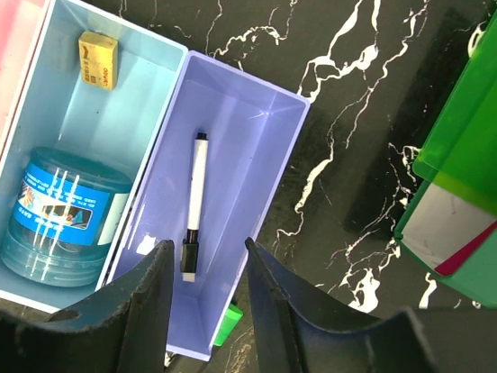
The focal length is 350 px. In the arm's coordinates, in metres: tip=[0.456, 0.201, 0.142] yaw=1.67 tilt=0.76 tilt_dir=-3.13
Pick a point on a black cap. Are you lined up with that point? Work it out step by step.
Black cap: pixel (190, 256)
Going straight down, the gripper lands at: (197, 212)
Offset right in the picture ≈ -0.005 m
Offset up in the picture ≈ -0.033 m
Picture right, in the arm's axes = (cos(yaw), sin(yaw)) = (cos(1.67), sin(1.67)) = (-0.099, 0.995)
Picture up, in the arm's axes = (-sin(yaw), cos(yaw)) = (-0.995, -0.099)
Move = offset right × picture right + offset up × picture up = -0.005 × (-0.099, 0.995) + (-0.033) × (-0.995, -0.099) = (0.033, -0.002) m
Target = tip + move = (0.456, 0.201) + (0.033, -0.002) = (0.489, 0.199) m
Length of the move = √(0.033² + (-0.002)²) = 0.033 m
Lined up (within 0.02 m)? 0.033 ≥ 0.02, so no
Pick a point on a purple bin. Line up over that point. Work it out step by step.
Purple bin: pixel (258, 155)
Going straight down, the gripper lands at: (197, 212)
Offset right in the picture ≈ 0.045 m
Offset up in the picture ≈ 0.042 m
Picture right, in the arm's axes = (cos(yaw), sin(yaw)) = (cos(1.67), sin(1.67)) = (-0.099, 0.995)
Picture up, in the arm's axes = (-sin(yaw), cos(yaw)) = (-0.995, -0.099)
Move = offset right × picture right + offset up × picture up = 0.045 × (-0.099, 0.995) + 0.042 × (-0.995, -0.099) = (-0.046, 0.041) m
Target = tip + move = (0.456, 0.201) + (-0.046, 0.041) = (0.410, 0.242) m
Length of the move = √((-0.046)² + 0.041²) = 0.062 m
Lined up already (within 0.02 m)? 0.062 ≥ 0.02, so no
